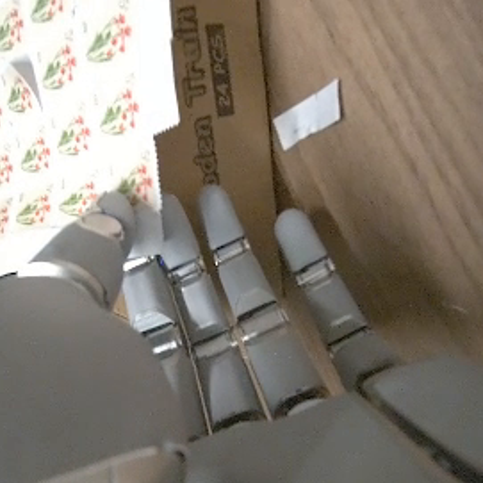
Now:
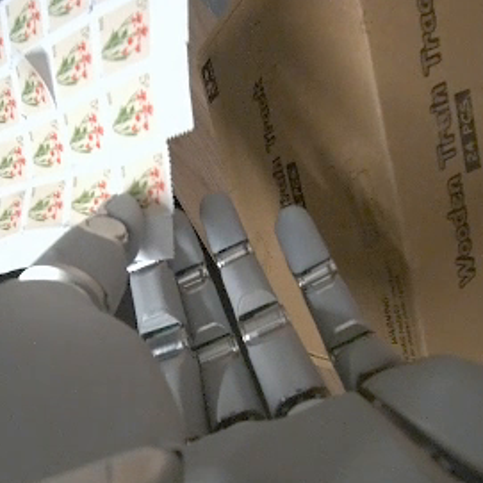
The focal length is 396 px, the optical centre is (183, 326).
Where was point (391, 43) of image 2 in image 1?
out of view
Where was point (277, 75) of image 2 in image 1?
out of view
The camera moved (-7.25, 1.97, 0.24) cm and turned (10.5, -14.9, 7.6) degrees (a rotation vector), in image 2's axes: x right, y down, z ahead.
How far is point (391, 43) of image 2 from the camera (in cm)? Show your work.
Same point in image 1: out of view, so can't triangulate
Estimated depth ~ 15.6 cm
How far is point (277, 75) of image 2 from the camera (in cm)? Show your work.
Same point in image 1: out of view, so can't triangulate
Estimated depth ~ 19.9 cm
